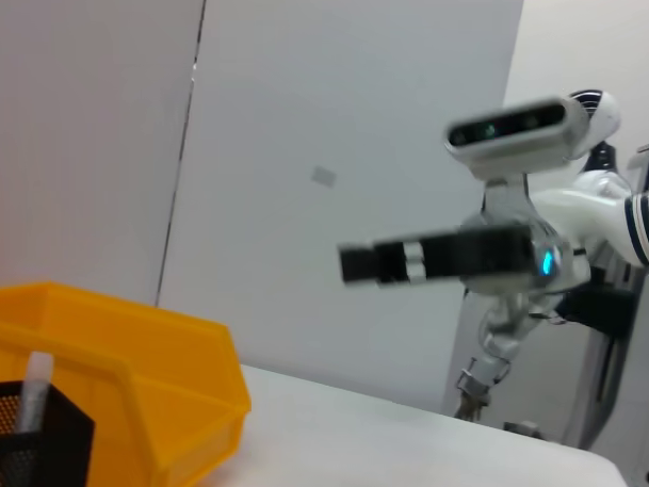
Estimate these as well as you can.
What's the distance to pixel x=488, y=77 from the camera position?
Roughly 30.6 inches
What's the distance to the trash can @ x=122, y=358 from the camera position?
Roughly 15.9 inches
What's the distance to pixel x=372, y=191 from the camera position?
Roughly 31.9 inches
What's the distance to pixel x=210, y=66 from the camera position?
Roughly 32.8 inches
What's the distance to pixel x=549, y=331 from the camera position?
Roughly 92.0 inches
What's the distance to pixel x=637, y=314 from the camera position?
Roughly 73.6 inches
